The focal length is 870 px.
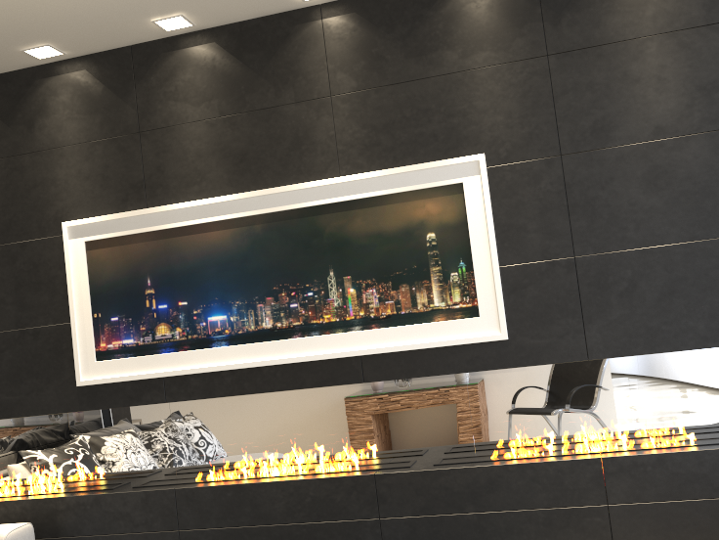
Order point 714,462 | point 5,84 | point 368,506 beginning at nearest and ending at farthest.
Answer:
point 714,462 < point 368,506 < point 5,84

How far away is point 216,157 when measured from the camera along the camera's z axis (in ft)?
13.3

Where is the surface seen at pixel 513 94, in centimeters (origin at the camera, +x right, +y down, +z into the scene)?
(66, -76, 376)

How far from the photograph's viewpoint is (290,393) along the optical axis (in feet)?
14.2

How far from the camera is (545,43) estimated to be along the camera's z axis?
3743 millimetres

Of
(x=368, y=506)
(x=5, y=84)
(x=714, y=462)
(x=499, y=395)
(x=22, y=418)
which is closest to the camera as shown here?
(x=714, y=462)

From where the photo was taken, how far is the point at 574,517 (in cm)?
361

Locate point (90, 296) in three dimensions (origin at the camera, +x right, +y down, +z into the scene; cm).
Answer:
(-131, 13, 418)

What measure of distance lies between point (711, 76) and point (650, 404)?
56.6 inches

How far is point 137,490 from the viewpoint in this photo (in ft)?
13.4

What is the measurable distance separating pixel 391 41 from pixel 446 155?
1.90 feet

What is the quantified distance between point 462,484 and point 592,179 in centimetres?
141

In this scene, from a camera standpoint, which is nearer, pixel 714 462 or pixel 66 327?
pixel 714 462

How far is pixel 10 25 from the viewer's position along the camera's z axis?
3.80m

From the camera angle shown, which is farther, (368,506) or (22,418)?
(22,418)

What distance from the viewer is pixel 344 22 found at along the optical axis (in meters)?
3.96

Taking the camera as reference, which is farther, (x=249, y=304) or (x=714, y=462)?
(x=249, y=304)

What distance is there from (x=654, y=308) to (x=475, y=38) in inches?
54.4

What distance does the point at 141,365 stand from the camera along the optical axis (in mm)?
4088

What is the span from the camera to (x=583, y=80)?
3698 mm

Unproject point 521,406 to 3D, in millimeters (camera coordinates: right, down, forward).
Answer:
(752, 635, 4054)

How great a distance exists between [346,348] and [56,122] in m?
1.86

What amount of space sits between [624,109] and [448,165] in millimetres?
761
